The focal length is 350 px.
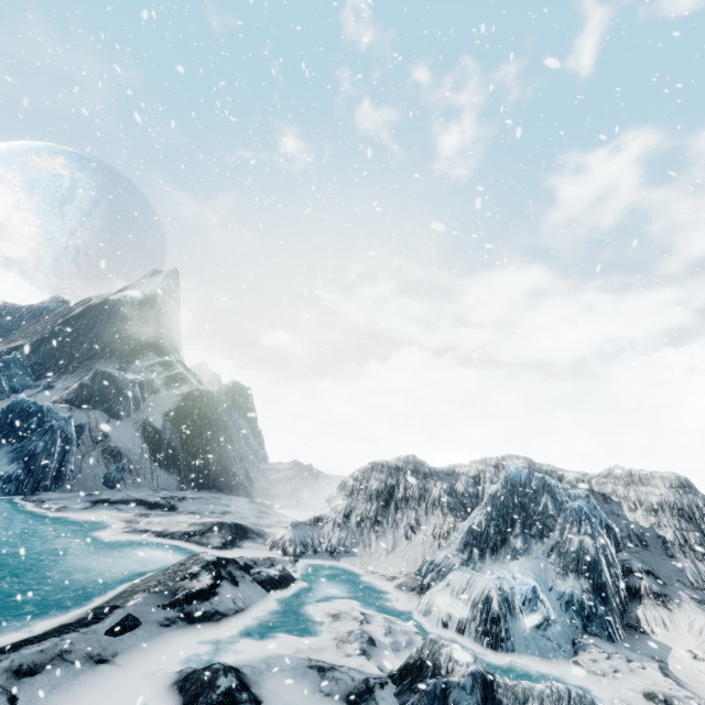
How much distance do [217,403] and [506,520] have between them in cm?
3405

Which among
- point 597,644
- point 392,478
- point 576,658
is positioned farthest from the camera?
point 392,478

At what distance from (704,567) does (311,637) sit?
1476 centimetres

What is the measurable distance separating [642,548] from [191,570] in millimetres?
16824

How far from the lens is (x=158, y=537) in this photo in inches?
626

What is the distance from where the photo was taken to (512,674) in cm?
864

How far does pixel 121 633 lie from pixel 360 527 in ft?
40.2

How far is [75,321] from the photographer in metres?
47.2

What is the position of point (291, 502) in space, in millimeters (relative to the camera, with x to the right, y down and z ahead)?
(-5843, 14370, 33688)

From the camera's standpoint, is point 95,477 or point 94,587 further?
point 95,477

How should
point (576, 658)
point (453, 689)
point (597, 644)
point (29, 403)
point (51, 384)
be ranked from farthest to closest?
point (51, 384) → point (29, 403) → point (597, 644) → point (576, 658) → point (453, 689)

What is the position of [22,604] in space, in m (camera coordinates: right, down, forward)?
(-8.36, 6.38, 8.94)

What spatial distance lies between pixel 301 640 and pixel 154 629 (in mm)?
3328

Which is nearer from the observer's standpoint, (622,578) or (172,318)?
(622,578)

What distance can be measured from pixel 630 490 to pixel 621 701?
11.8 meters

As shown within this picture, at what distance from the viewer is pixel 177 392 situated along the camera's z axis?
40.5 meters

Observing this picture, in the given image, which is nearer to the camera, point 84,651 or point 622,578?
point 84,651

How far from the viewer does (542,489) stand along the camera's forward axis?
1652 cm

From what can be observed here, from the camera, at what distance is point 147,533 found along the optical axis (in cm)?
1611

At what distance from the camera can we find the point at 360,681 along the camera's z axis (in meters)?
6.66

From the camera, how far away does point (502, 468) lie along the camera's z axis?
20906 mm

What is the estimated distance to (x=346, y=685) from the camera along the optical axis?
21.6 feet

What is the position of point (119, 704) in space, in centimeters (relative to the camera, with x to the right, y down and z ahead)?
(-385, 581, 582)
